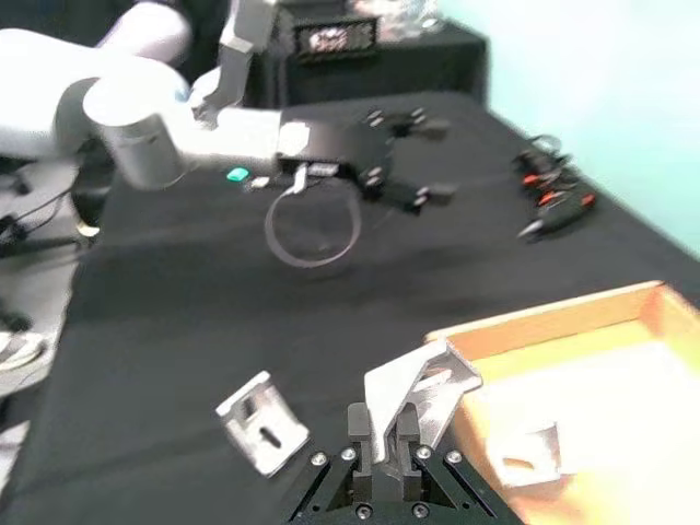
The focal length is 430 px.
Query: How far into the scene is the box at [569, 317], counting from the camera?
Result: 0.336m
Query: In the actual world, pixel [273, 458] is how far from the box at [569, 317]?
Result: 0.243m
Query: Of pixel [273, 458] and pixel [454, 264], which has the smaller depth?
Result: Pixel [273, 458]
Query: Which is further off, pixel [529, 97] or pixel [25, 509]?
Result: Pixel [529, 97]
